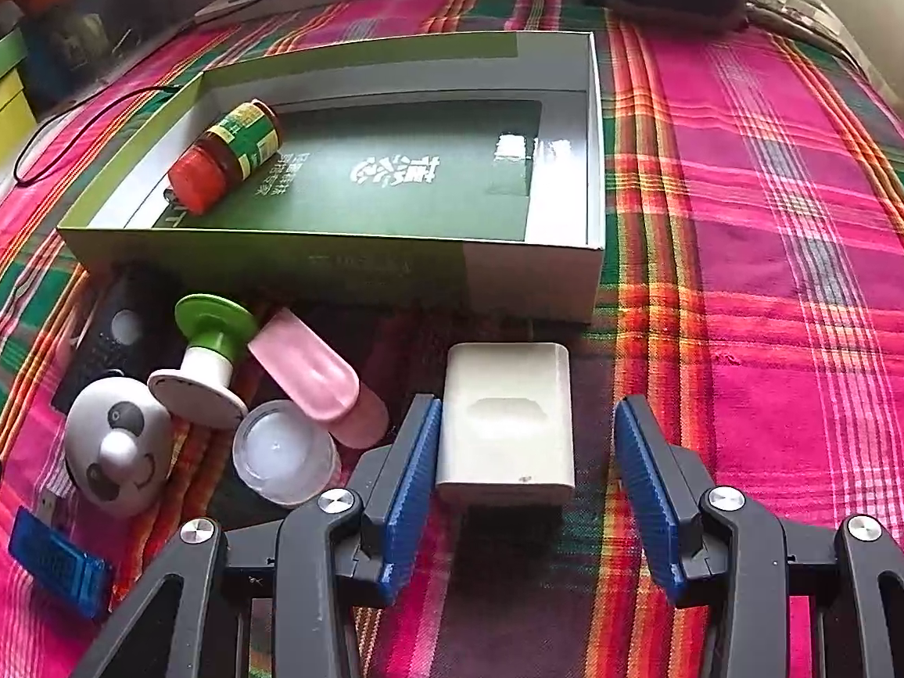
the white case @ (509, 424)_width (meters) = 0.031
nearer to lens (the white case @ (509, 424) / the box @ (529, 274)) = white case
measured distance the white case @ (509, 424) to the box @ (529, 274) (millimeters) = 45
